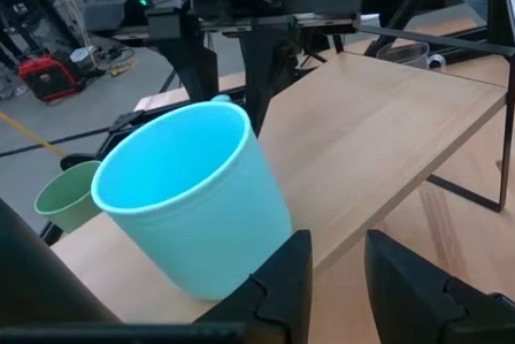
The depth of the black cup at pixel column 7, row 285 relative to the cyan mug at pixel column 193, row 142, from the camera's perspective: closer.
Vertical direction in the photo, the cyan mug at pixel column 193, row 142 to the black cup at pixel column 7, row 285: down.
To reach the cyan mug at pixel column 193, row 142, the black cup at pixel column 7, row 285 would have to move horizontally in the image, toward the right.
